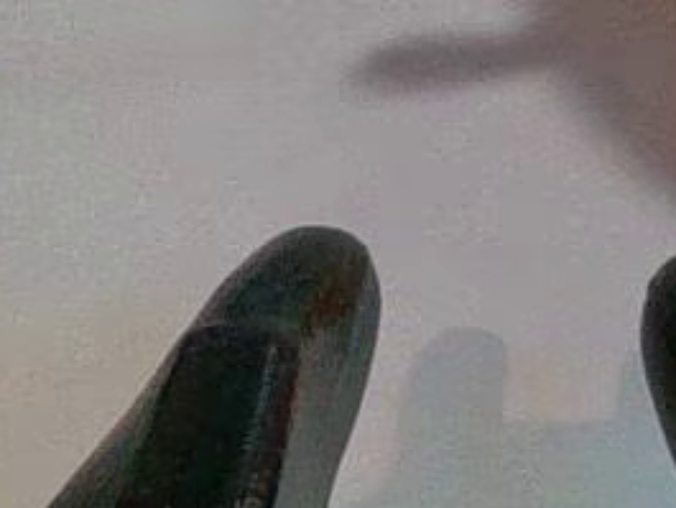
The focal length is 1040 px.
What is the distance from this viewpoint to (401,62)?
0.206m

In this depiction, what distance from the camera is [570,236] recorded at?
166mm

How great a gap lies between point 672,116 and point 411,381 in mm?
77

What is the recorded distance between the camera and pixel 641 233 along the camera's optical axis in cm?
16.4

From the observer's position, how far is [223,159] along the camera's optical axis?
19.1cm

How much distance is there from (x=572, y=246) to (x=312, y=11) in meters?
0.090

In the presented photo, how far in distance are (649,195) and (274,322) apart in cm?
10.9

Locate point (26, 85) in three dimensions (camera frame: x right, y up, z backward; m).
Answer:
(-0.064, 0.035, -0.216)

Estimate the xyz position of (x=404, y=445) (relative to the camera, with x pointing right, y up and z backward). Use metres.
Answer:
(0.009, -0.025, -0.137)

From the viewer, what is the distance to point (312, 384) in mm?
77

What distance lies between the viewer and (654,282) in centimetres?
10.2

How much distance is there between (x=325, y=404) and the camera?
83 millimetres

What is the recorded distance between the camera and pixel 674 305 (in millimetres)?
94

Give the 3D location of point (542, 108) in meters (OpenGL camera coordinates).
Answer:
(0.039, 0.028, -0.191)

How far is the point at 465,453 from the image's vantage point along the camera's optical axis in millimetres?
135

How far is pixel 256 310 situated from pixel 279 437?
0.015 meters
